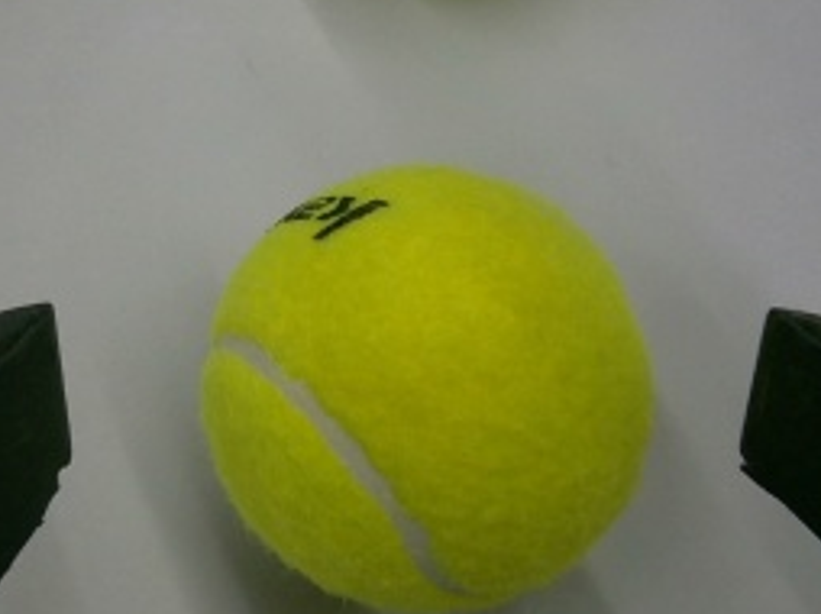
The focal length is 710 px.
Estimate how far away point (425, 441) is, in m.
0.078
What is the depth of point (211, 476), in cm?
13.8
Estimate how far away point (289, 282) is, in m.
0.089
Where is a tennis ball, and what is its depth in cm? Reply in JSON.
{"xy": [428, 370], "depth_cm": 7.9}
